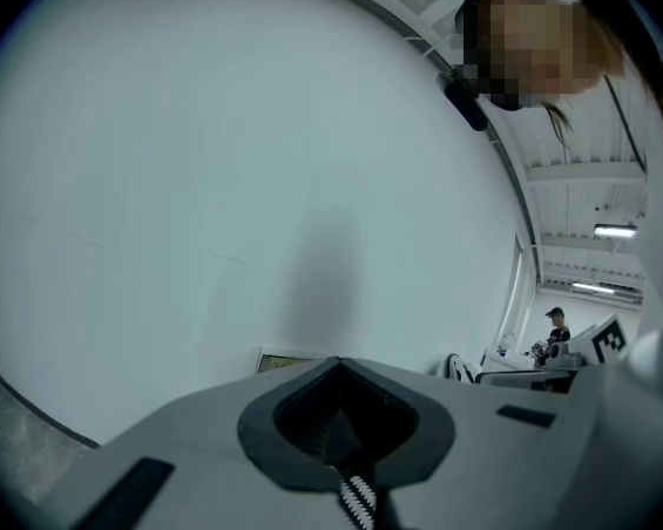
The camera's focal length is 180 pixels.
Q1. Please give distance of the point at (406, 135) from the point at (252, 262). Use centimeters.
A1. 77.6

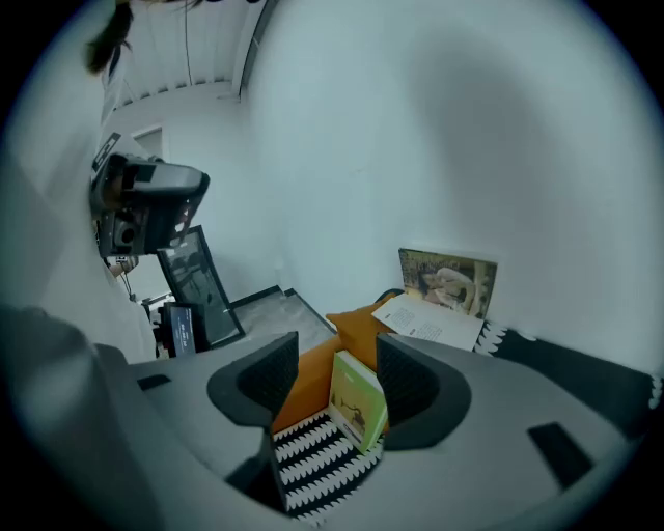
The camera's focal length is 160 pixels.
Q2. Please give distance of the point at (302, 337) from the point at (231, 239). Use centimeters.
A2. 135.6

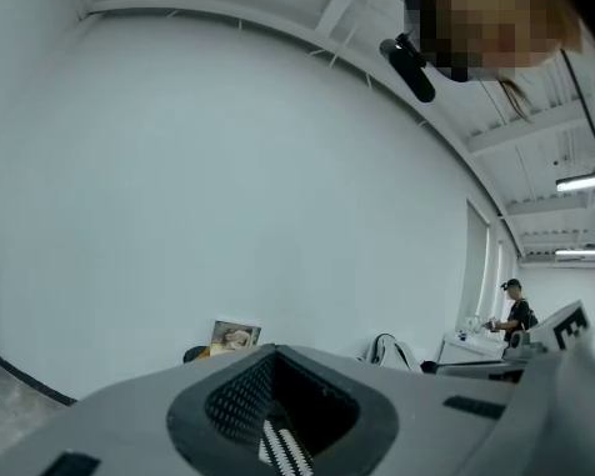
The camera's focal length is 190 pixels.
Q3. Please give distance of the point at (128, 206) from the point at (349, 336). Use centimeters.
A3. 132.8

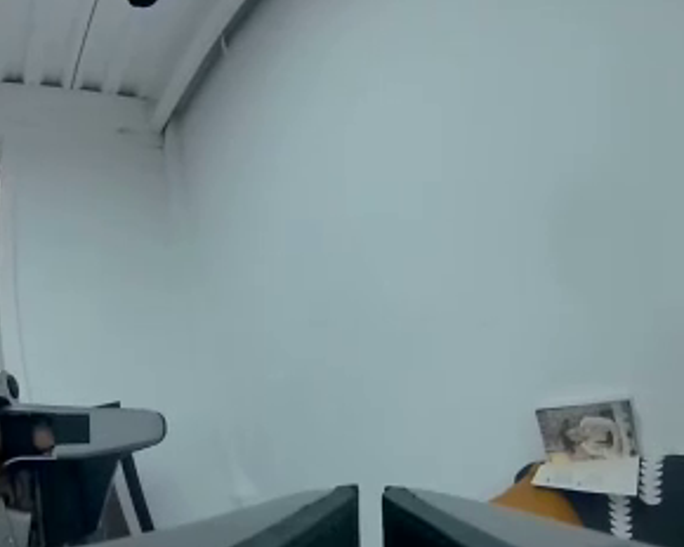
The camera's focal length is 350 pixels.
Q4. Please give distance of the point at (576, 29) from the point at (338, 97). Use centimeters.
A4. 74.3

